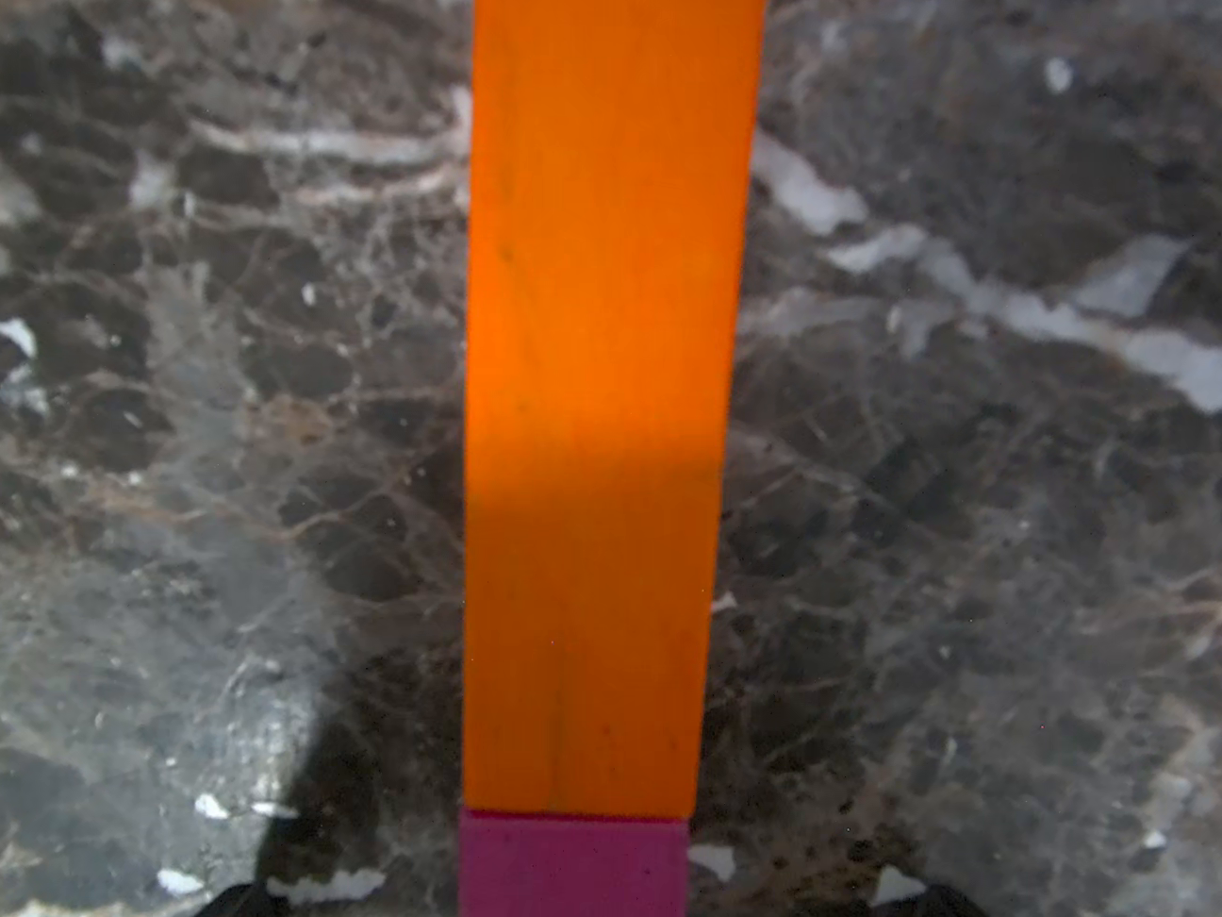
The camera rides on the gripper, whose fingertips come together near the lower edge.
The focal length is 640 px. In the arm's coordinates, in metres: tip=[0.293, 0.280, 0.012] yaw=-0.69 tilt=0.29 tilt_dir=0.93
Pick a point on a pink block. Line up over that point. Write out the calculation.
Pink block: pixel (571, 888)
Spot straight below the gripper: (589, 909)
Error right in the image ≈ -0.002 m
Error up in the image ≈ 0.012 m
Image right, in the arm's axes = (cos(yaw), sin(yaw)) = (cos(-0.69), sin(-0.69)) = (0.771, -0.637)
Image up, in the arm's axes = (-sin(yaw), cos(yaw)) = (0.637, 0.771)
Move = error right * image right + error up * image up = -0.002 * (0.771, -0.637) + 0.012 * (0.637, 0.771) = (0.006, 0.011) m
New position = tip + move = (0.293, 0.280) + (0.006, 0.011) = (0.299, 0.291) m
Length of the move = sqrt(0.006^2 + 0.011^2) = 0.013 m
Already lined up (within 0.02 m)? 0.013 < 0.02, so yes
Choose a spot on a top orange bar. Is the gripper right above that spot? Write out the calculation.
Top orange bar: pixel (616, 54)
Spot straight below the gripper: (589, 909)
Error right in the image ≈ 0.002 m
Error up in the image ≈ 0.099 m
Image right, in the arm's axes = (cos(yaw), sin(yaw)) = (cos(-0.69), sin(-0.69)) = (0.771, -0.637)
Image up, in the arm's axes = (-sin(yaw), cos(yaw)) = (0.637, 0.771)
Move = error right * image right + error up * image up = 0.002 * (0.771, -0.637) + 0.099 * (0.637, 0.771) = (0.065, 0.075) m
New position = tip + move = (0.293, 0.280) + (0.065, 0.075) = (0.358, 0.355) m
Length of the move = sqrt(0.065^2 + 0.075^2) = 0.099 m
Lined up (within 0.02 m)? 0.099 >= 0.02, so no
